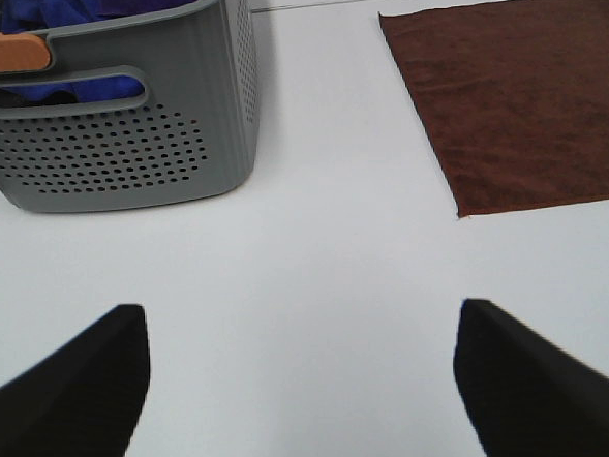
[request] Can you tell how far the spot at pixel (x=120, y=422) is from the camera? In cm, please.
[reply] 10.5 cm
[request] Give me the range from the camera to the spot at pixel (x=300, y=452). In cm, please.
[reply] 34.0 cm
[request] how far between the spot at pixel (x=355, y=224) and the spot at pixel (x=120, y=422)
In cm, please.
[reply] 35.5 cm
[request] Please tell me the depth of the spot at pixel (x=132, y=204) as seen from the camera. In cm, please.
[reply] 46.2 cm
[request] How far is the spot at pixel (x=433, y=245) to the spot at pixel (x=300, y=452)? In cm, please.
[reply] 19.4 cm
[request] What distance is the spot at pixel (x=355, y=224) from the camera at? In cm, please.
[reply] 44.8 cm
[request] distance camera the spot at pixel (x=365, y=359)
In cm, please.
[reply] 37.4 cm
